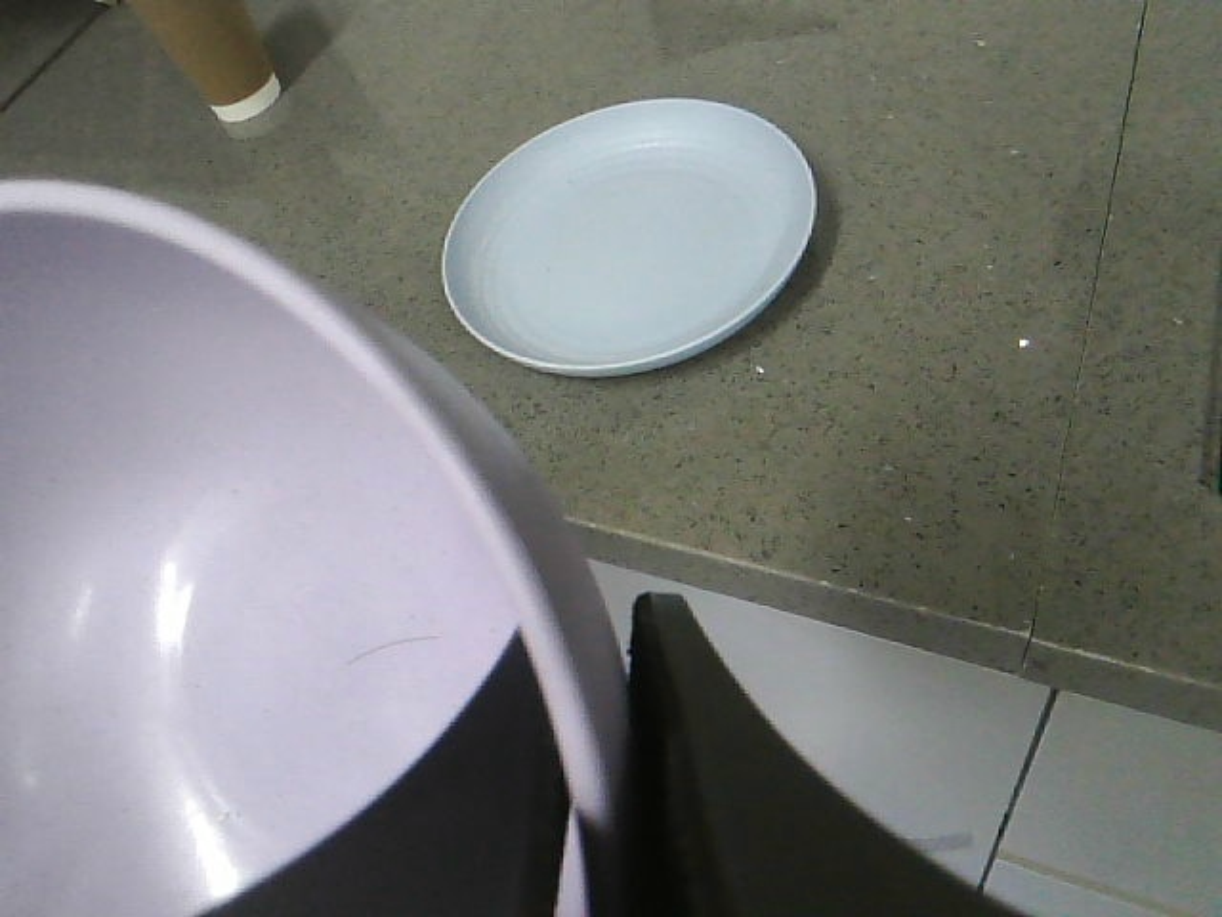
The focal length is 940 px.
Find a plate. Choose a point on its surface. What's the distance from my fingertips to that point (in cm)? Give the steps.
Where the fingertips would meet: pixel (610, 664), depth ≈ 12.0 cm
Plate: pixel (638, 230), depth ≈ 58.6 cm
Ahead = object depth - fingertip depth = 58.6 - 12.0 = 46.6 cm
Right of the fingertips ≈ 1.8 cm
Down from the fingertips ≈ -15.3 cm
Distance = sqrt(ahead^2 + right^2 + down^2) = sqrt(46.6^2 + 1.8^2 + (-15.3)^2) = 49.1 cm
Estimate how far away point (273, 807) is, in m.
0.150
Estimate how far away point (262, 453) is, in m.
0.143
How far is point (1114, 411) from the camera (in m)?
0.441
